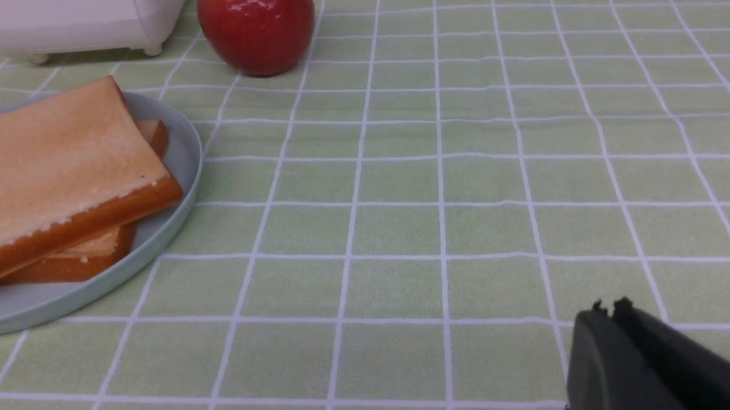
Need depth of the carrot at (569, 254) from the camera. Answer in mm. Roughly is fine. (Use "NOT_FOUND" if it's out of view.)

NOT_FOUND

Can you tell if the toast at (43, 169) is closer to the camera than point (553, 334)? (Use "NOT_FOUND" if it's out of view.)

Nope

